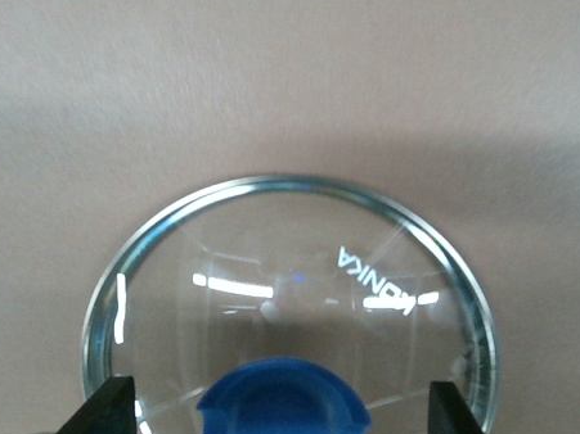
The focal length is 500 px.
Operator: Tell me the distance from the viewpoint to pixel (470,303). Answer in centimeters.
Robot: 20.4 cm or so.
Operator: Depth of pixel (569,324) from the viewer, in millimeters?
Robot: Pixel (569,324) sits about 204 mm away.
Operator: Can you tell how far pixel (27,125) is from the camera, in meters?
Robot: 0.202 m.
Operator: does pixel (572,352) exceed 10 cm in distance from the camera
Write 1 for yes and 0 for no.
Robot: 1
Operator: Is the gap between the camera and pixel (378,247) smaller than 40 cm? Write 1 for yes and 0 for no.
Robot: 1
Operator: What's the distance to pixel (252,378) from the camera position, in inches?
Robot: Looks like 6.6 in.
